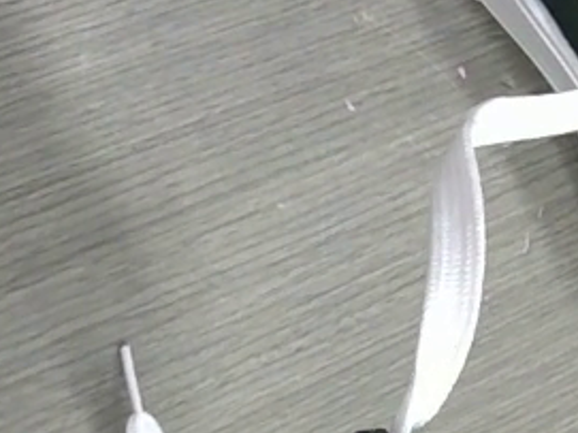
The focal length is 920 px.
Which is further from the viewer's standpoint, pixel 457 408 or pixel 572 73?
pixel 457 408

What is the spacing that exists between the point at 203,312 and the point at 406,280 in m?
0.06

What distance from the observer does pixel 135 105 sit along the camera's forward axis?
23.9cm

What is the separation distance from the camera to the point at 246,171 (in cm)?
25.0

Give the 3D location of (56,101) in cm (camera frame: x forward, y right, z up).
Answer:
(23.4, -5.5, 2.7)

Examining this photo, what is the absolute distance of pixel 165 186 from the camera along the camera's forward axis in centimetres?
24.5

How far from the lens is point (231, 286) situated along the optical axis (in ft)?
0.83

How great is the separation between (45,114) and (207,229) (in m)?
0.05

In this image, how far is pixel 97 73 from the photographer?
0.23 metres

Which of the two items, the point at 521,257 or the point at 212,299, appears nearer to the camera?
the point at 212,299

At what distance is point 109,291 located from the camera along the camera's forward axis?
9.63 inches

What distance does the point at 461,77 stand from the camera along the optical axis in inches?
10.38

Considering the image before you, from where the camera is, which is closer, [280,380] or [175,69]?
[175,69]

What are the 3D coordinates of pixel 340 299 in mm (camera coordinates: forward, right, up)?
(263, 15, -24)

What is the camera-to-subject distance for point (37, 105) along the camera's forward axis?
233 millimetres

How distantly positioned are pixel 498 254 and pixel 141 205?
106mm
